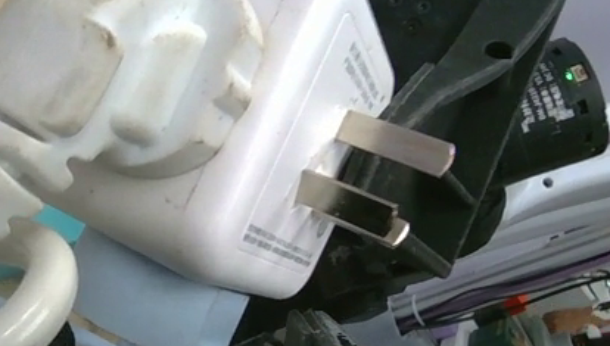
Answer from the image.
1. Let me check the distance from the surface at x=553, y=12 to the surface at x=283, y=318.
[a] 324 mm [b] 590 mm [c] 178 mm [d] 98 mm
a
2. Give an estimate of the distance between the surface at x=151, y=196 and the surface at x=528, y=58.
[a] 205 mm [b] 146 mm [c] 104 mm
b
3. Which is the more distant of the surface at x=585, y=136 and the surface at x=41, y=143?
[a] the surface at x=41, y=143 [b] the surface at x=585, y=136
b
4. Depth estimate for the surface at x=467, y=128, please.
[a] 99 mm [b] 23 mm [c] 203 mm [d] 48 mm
c
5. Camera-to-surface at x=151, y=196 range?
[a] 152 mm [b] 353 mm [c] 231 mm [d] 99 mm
d
